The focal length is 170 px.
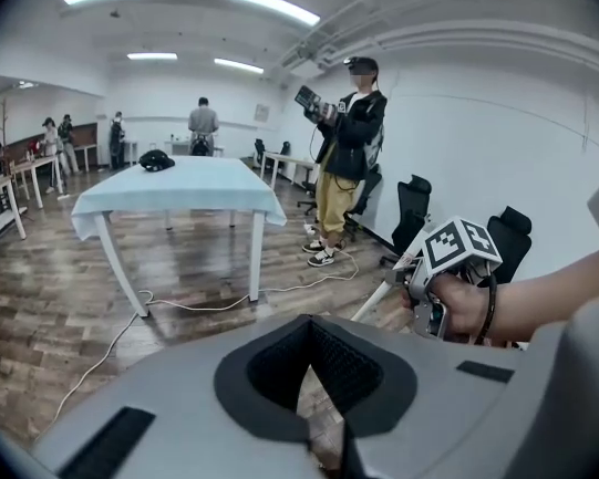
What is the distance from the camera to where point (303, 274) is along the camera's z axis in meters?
1.43

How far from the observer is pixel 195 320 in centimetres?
85.9

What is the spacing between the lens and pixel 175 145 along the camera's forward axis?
12.189ft

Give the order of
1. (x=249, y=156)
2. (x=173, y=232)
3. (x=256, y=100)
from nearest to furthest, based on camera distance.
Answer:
1. (x=173, y=232)
2. (x=256, y=100)
3. (x=249, y=156)

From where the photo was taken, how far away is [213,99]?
353.8 cm

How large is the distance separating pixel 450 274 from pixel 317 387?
0.85 meters

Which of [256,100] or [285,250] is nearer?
[285,250]

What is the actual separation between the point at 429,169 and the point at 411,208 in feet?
2.05

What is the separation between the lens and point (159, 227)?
5.097 feet

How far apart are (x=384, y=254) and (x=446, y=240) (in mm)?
2083

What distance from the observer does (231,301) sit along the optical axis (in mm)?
1038

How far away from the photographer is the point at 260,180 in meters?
0.83

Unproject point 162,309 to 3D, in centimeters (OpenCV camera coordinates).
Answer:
(-85.0, 43.6, 84.1)

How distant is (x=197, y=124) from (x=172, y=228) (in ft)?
6.08

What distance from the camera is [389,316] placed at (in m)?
1.15

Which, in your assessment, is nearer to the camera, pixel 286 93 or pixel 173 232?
pixel 173 232

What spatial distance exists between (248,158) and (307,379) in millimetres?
5951

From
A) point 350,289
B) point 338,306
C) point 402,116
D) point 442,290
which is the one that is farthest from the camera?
point 402,116

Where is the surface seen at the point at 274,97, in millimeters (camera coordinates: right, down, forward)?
(-854, -4501, 4335)

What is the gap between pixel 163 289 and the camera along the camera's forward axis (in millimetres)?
961

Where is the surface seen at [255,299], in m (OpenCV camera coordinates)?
(-0.294, 0.397, 1.067)

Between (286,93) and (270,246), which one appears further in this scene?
(286,93)

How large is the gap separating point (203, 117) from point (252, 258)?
2.75 meters
